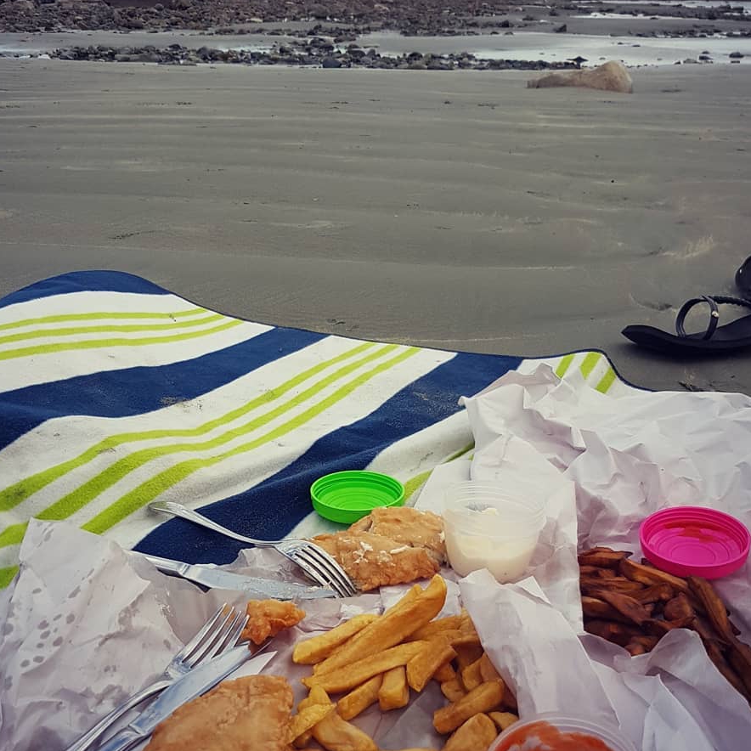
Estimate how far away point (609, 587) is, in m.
0.60
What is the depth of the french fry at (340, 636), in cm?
54.5
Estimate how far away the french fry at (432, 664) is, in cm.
52.5
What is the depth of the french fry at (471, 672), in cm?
52.4
